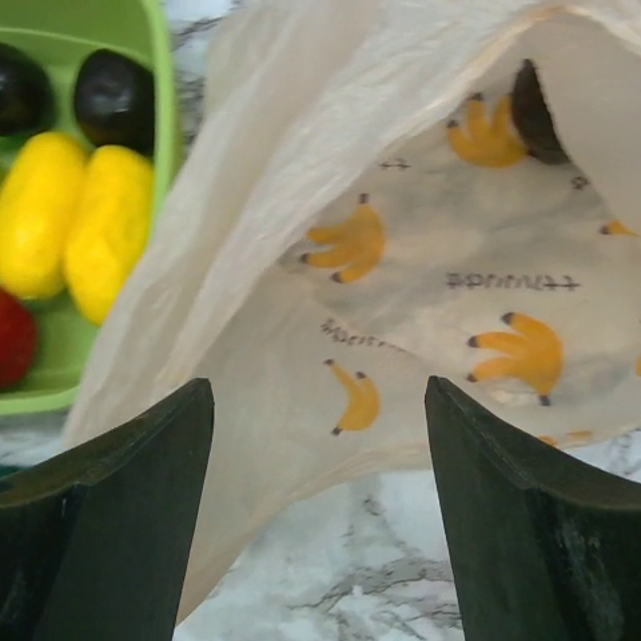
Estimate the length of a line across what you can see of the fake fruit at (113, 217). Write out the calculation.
Real size ≈ 10.9 cm
Opposite edges: (85, 317), (132, 151)
Size in the image = sqrt((132 - 85)^2 + (317 - 151)^2) = 173 px
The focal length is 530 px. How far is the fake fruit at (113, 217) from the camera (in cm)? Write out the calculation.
Distance from the camera = focal length * real size / size in the image = 530 * 10.9 / 173 = 33.4 cm
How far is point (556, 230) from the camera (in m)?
0.34
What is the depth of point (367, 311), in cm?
34.2
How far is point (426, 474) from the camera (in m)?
0.32
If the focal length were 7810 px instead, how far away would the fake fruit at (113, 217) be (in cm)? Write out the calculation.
Distance from the camera = focal length * real size / size in the image = 7810 * 10.9 / 173 = 492.1 cm
